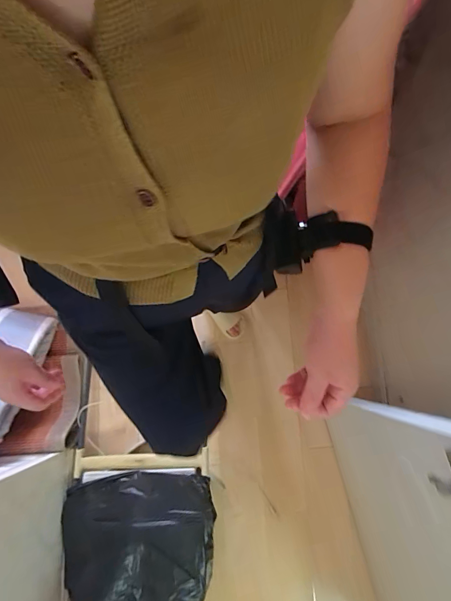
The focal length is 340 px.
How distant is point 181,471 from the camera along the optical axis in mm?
1146

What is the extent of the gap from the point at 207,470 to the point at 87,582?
0.45 metres

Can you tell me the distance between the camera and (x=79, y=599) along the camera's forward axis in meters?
1.01

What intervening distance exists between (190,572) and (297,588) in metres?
0.41

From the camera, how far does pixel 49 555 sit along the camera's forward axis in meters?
1.11

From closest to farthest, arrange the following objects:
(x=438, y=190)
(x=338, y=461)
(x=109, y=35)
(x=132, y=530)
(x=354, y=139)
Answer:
(x=109, y=35) < (x=354, y=139) < (x=438, y=190) < (x=132, y=530) < (x=338, y=461)

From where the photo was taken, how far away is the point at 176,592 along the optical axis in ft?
3.38

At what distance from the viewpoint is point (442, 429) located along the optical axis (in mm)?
472

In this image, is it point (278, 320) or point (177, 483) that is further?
point (278, 320)

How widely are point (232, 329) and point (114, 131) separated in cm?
111.8

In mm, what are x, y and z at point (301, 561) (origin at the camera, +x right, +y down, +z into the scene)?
(267, 909, 1174)

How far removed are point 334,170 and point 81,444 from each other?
124.7 centimetres

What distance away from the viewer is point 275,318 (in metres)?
1.30

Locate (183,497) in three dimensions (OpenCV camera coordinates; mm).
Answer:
(-130, 630, 1094)

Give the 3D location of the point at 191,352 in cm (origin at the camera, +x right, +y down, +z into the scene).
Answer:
(-6.0, 9.6, 63.0)

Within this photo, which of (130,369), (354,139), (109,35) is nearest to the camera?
(109,35)

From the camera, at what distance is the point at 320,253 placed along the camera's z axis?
357 mm

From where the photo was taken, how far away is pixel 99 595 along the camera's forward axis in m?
1.01

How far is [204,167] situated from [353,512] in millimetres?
1330

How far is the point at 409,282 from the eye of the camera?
920 millimetres

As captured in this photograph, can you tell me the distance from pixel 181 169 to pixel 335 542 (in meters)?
1.39

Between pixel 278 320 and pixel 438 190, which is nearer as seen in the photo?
pixel 438 190

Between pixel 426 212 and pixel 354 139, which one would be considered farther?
pixel 426 212
